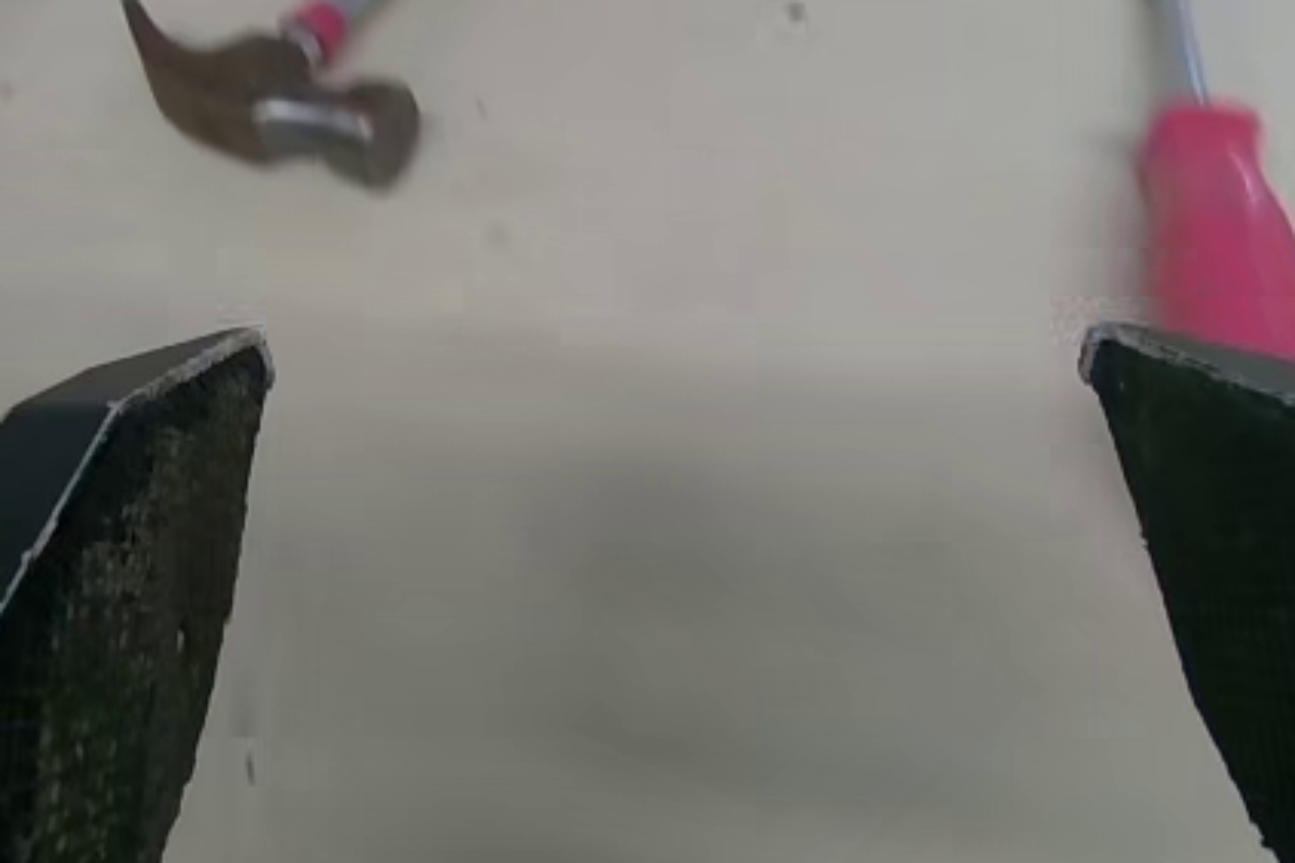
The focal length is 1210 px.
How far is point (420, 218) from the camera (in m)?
0.214
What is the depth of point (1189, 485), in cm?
8.5
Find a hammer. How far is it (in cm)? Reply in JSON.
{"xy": [243, 96], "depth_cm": 23.0}
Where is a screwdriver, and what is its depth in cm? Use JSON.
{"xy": [1229, 283], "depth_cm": 17.8}
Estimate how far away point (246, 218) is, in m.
0.217
